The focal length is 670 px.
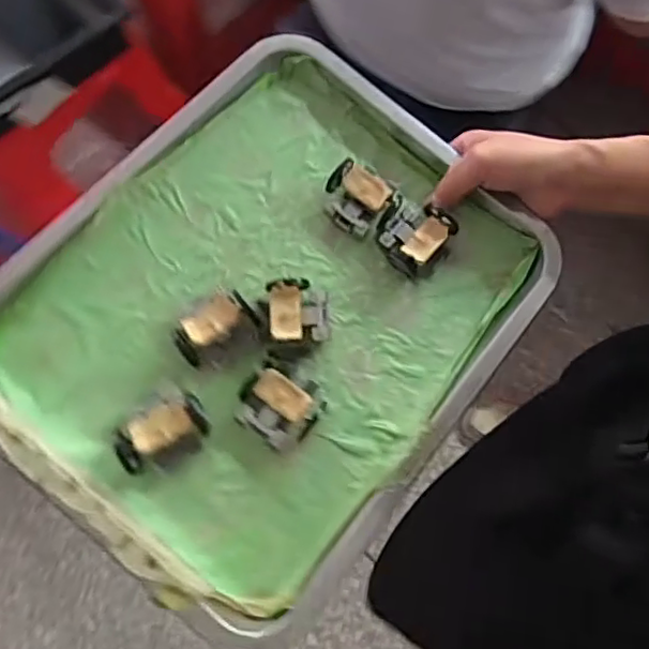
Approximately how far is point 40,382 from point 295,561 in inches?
7.15

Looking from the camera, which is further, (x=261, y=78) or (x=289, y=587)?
(x=261, y=78)

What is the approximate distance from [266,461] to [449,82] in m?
0.586

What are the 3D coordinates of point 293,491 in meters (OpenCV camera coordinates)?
(-0.016, 0.097, 0.419)

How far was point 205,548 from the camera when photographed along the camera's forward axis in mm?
405

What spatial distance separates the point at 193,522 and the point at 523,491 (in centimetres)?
26.0

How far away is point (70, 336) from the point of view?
0.432m

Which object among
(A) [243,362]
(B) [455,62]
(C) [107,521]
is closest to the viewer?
(C) [107,521]

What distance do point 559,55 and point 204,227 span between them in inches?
23.67

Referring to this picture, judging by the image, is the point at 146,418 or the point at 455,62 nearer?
the point at 146,418

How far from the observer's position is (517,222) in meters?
0.436

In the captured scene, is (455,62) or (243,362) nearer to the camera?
(243,362)

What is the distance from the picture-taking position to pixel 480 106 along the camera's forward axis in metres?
0.870

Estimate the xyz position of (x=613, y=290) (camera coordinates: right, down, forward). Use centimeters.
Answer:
(63.1, -7.1, 138.8)

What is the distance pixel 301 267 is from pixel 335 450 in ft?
0.387

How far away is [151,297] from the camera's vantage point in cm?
43.8

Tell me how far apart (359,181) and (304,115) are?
71 mm

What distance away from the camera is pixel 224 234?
443 mm

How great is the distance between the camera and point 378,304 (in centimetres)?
44.0

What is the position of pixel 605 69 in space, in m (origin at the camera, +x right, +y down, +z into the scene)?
(0.565, -0.513, 1.228)

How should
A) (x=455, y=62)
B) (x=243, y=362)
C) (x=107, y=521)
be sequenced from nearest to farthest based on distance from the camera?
1. (x=107, y=521)
2. (x=243, y=362)
3. (x=455, y=62)

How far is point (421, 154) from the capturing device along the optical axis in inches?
17.74

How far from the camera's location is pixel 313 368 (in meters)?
0.430
